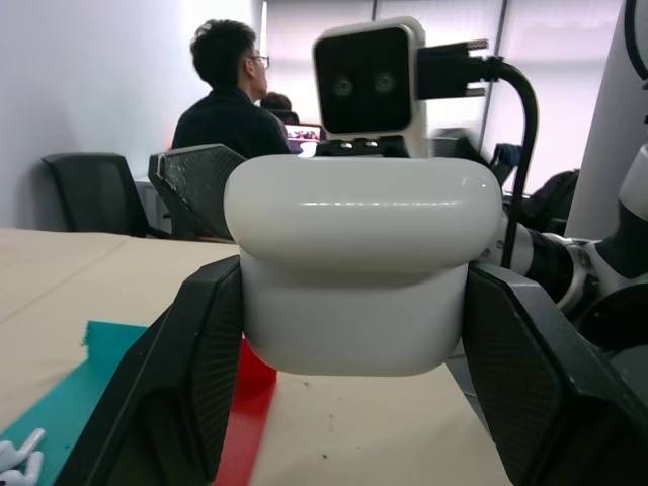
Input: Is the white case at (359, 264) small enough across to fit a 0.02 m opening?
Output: No
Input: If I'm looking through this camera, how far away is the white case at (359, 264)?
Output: About 78 mm
